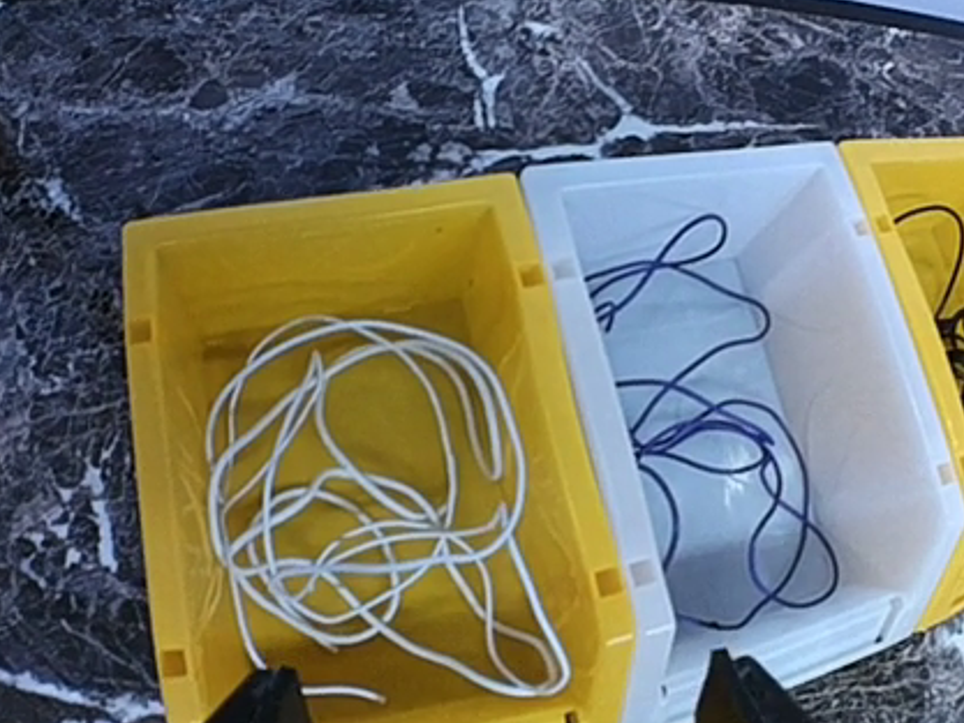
The side of the image the end yellow bin at <442, 259> must move toward to reach the white bin at <838, 368> is the right.
The way the end yellow bin at <442, 259> must go, vertically in the frame, to land at the white bin at <838, 368> is down.
